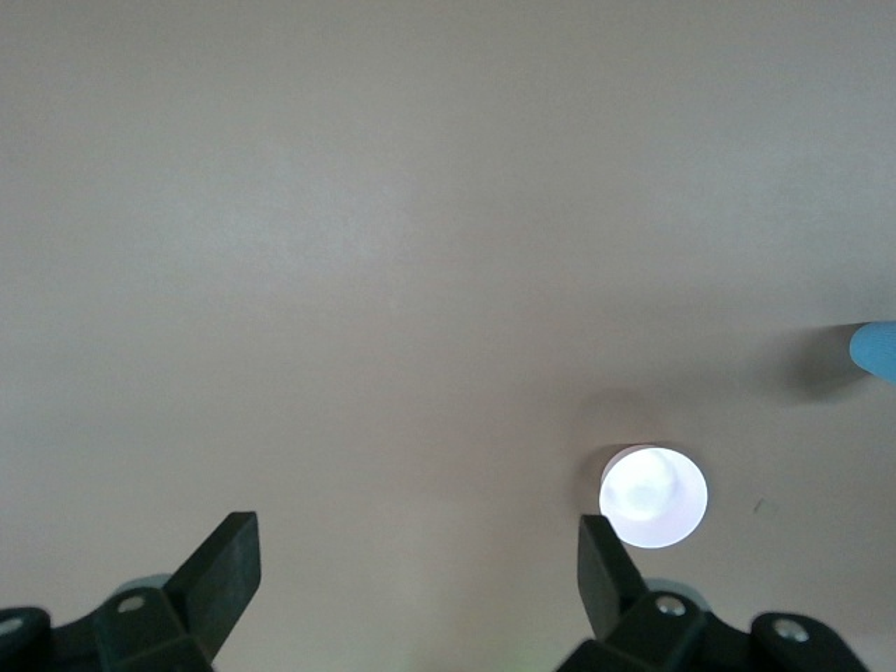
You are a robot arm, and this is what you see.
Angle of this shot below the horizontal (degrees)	81°
